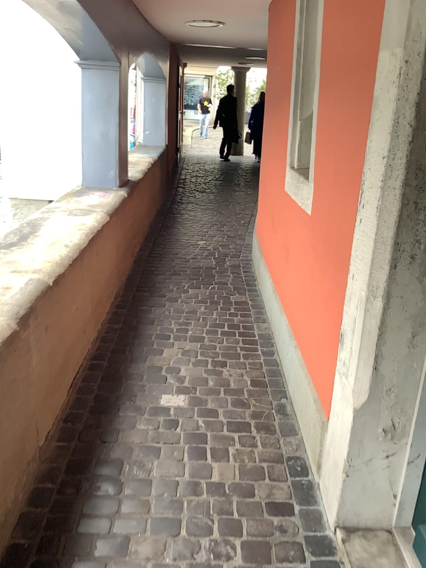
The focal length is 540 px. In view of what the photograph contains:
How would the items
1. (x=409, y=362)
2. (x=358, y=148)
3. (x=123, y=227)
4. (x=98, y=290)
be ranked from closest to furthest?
(x=409, y=362) → (x=358, y=148) → (x=98, y=290) → (x=123, y=227)

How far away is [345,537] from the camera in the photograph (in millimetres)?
1700

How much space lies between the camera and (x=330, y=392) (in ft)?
6.76

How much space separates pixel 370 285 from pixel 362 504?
72 cm

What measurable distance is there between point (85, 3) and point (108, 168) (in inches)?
56.0

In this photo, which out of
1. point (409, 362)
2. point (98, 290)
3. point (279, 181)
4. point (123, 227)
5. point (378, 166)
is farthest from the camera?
point (123, 227)

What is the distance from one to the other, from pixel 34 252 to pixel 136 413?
2.75ft

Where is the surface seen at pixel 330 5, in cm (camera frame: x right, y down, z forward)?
(41, -98, 191)

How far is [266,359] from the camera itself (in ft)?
9.40

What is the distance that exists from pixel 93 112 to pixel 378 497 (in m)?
3.22

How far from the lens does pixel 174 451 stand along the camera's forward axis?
6.95 feet

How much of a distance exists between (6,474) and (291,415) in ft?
3.81

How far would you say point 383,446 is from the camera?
64.9 inches

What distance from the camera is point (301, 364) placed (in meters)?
2.30

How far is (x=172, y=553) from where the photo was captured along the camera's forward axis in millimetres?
1655

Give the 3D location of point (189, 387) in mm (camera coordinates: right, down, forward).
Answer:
(-110, 494, 2580)

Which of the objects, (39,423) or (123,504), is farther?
(39,423)

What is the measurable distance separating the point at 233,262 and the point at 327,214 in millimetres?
2450

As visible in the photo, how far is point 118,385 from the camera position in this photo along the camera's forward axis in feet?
8.47

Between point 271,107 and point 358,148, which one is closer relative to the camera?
point 358,148

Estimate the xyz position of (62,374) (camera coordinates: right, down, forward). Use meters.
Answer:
(-0.62, 0.37, 2.23)

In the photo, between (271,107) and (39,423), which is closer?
(39,423)

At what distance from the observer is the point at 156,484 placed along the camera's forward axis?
6.36 feet
